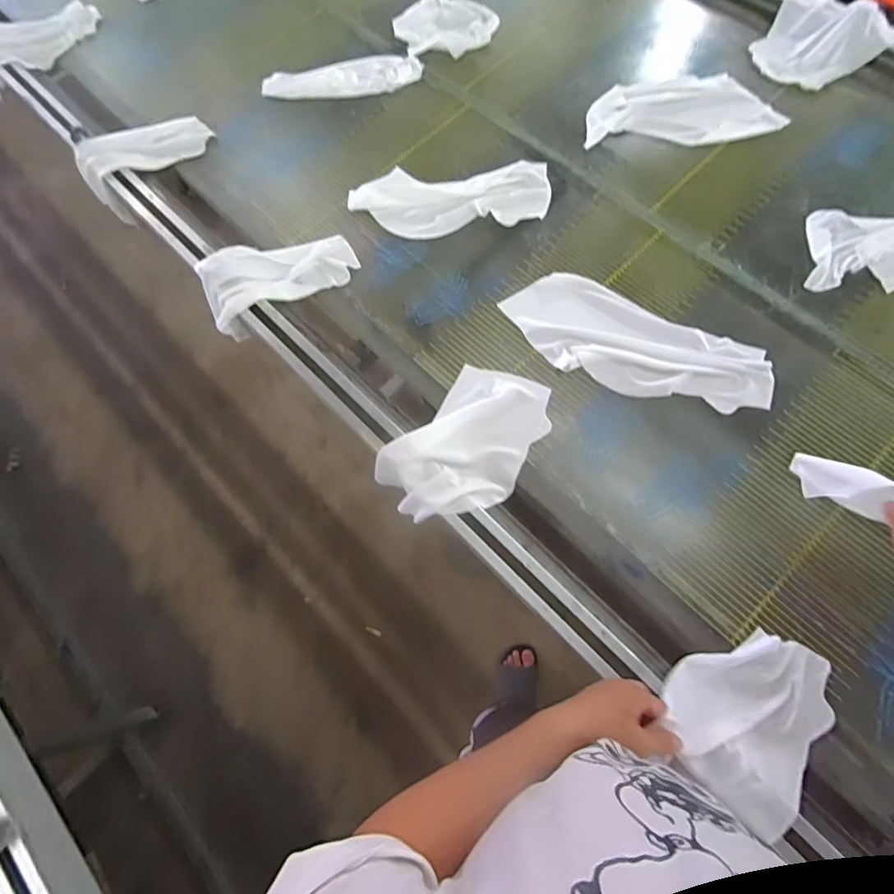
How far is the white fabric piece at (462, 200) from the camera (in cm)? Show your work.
Endpoints: (347, 206), (552, 196)
Physical size ~ 39.4 cm
Apparent size = sqrt((552 - 347)**2 + (206 - 196)**2) = 205 px
Focal length ~ 490 px
Depth = focal length * physical size / apparent size = 490 * 39.4 / 205 = 94.2 cm
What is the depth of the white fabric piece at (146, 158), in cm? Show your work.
Endpoints: (196, 116), (108, 207)
Physical size ~ 27.2 cm
Apparent size = sqrt((196 - 108)**2 + (207 - 116)**2) = 127 px
Depth = focal length * physical size / apparent size = 490 * 27.2 / 127 = 104.9 cm
